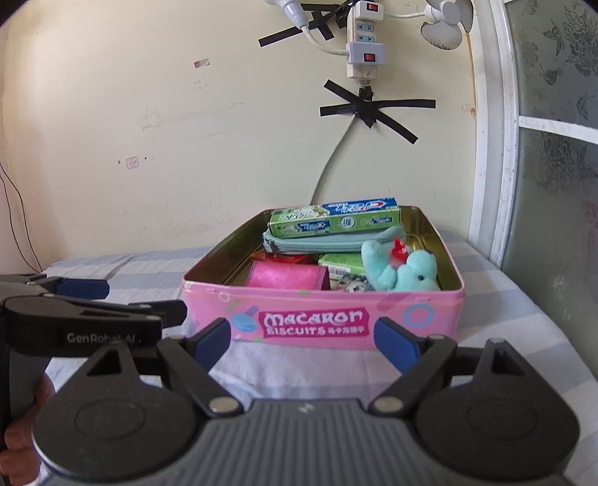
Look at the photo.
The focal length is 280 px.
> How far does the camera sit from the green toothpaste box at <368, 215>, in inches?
15.3
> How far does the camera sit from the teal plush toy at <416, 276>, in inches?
10.2
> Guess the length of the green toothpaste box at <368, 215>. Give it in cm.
19.4
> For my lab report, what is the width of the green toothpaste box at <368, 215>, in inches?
1.8
